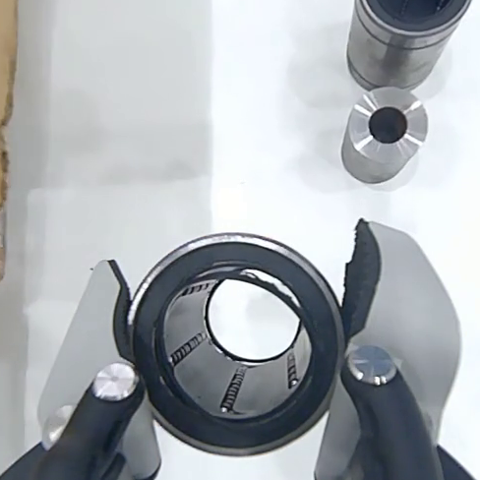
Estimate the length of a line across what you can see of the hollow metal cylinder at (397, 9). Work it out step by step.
Real size ≈ 4.8 cm
Endpoints: (354, 3), (461, 20)
Size in pixels = sqrt((461 - 354)^2 + (20 - 3)^2) = 108 px
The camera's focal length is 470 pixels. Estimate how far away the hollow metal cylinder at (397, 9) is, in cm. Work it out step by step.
Distance = focal length * real size / size in pixels = 470 * 4.8 / 108 = 20.9 cm
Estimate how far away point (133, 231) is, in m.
0.293
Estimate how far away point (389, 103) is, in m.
0.225
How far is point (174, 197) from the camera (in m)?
0.290
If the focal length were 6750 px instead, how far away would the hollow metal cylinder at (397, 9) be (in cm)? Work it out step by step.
Distance = focal length * real size / size in pixels = 6750 * 4.8 / 108 = 300.0 cm
